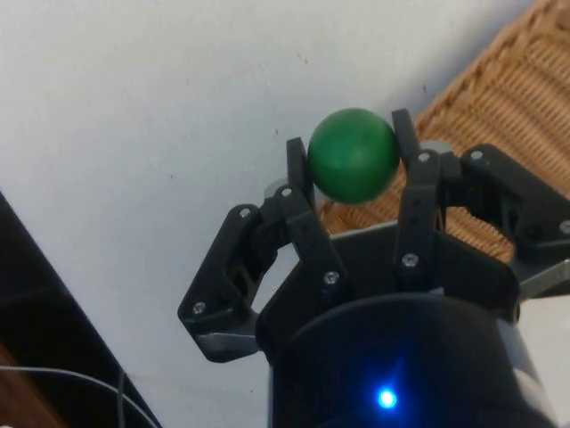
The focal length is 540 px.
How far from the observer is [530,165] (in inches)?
17.68

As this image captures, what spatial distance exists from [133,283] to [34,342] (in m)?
0.969

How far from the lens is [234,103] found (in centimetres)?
45.9

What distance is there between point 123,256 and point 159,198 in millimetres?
95

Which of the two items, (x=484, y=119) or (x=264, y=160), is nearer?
(x=484, y=119)

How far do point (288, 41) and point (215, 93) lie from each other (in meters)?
0.076

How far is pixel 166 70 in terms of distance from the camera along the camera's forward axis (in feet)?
1.479

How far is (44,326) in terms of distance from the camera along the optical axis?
1.372 m

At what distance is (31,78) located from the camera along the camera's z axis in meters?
0.472

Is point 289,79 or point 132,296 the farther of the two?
point 132,296

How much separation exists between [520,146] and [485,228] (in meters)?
0.084

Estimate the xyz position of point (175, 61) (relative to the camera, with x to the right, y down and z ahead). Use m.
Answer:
(-0.090, -0.132, 0.445)

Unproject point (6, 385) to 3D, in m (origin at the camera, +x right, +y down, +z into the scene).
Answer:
(-0.675, 0.390, 1.317)

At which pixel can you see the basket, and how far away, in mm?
(508, 99), 412 mm

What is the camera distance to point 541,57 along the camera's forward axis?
391 millimetres

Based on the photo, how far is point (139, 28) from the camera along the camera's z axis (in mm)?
433

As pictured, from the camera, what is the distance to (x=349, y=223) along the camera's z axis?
502 mm

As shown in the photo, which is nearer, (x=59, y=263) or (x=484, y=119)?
(x=484, y=119)
